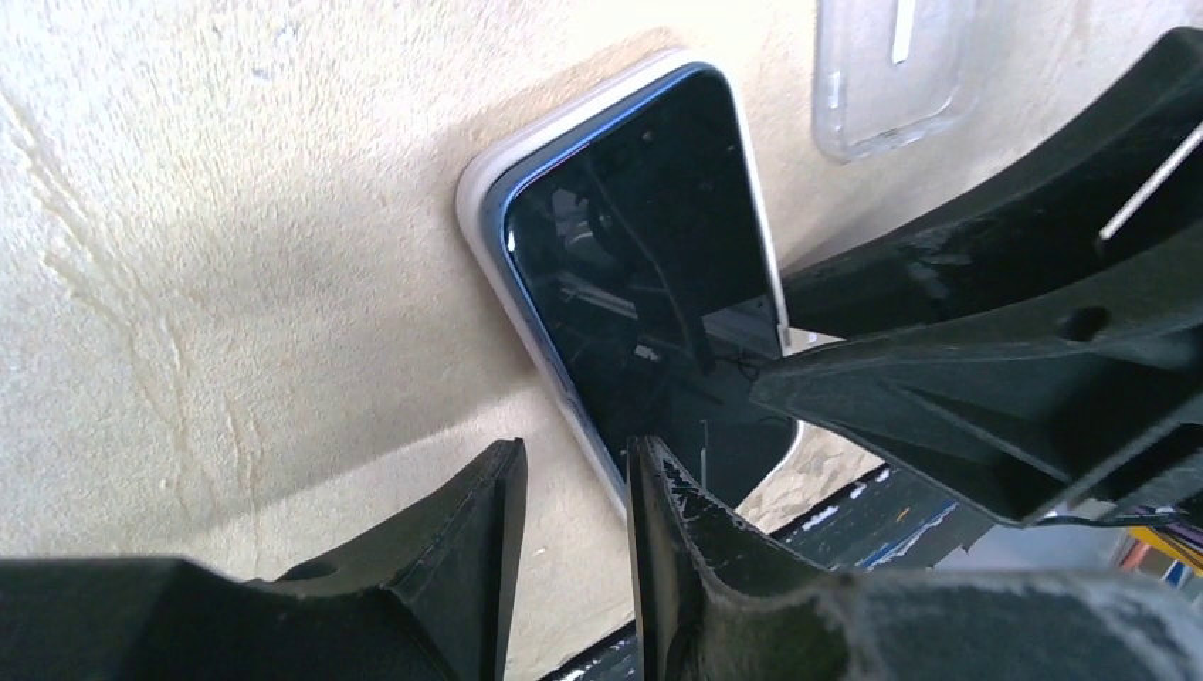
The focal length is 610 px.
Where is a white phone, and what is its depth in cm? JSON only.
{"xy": [612, 212], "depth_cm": 14.1}
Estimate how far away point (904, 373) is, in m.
0.153
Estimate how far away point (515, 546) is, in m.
0.137
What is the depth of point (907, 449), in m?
0.170
